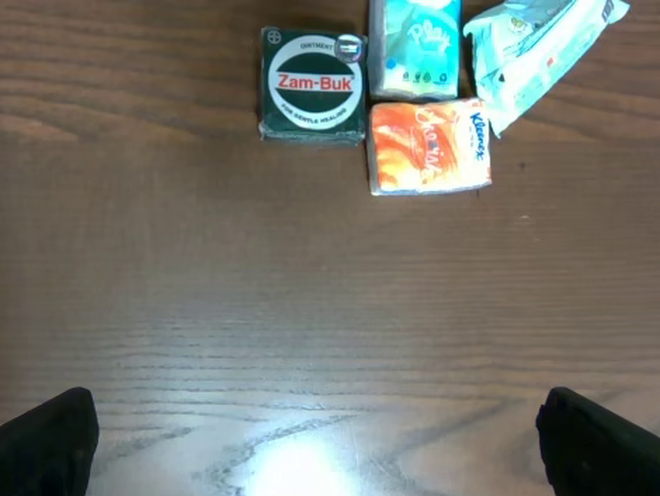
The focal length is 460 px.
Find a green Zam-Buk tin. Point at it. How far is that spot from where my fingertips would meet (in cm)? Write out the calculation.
Where the fingertips would meet: at (311, 415), depth: about 9.5 cm
Green Zam-Buk tin: at (313, 65), depth: about 26.9 cm
Ahead = object depth - fingertip depth = 26.9 - 9.5 = 17.4 cm
Right of the fingertips: about 0.0 cm
Down from the fingertips: about -14.5 cm
Distance = sqrt(ahead^2 + right^2 + down^2) = sqrt(17.4^2 + 0.0^2 + (-14.5)^2) = 22.6 cm
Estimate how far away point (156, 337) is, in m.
0.286
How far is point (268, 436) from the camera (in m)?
0.296
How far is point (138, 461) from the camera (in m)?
0.286
